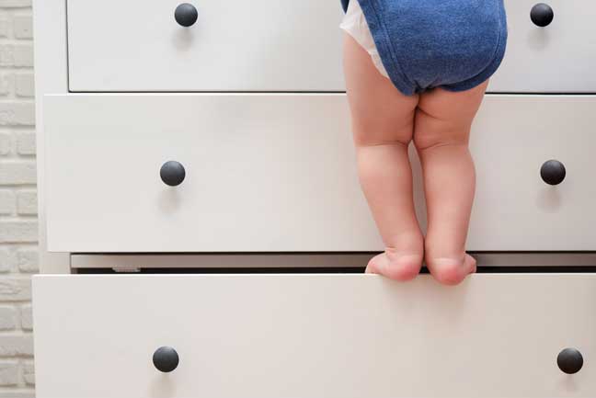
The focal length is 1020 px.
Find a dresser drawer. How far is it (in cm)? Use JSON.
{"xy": [292, 176], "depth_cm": 144.6}
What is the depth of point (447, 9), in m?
1.253
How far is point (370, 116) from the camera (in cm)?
136.8
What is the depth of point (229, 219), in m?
1.445
